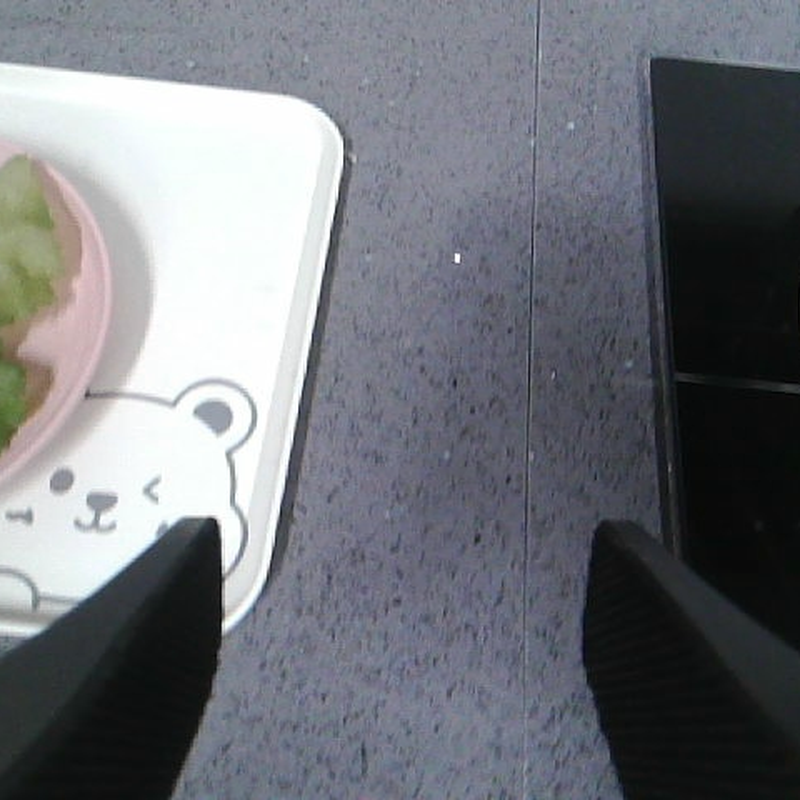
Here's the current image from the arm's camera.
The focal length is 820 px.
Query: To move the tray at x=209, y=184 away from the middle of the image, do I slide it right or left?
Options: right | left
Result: left
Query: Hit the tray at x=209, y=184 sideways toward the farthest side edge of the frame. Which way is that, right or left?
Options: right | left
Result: right
